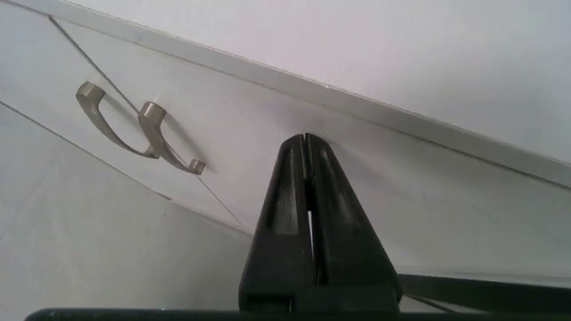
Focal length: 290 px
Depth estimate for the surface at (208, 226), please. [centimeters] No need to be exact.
89 centimeters.
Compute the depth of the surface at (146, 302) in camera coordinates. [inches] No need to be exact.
32 inches.
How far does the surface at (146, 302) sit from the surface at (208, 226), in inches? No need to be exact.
11 inches.
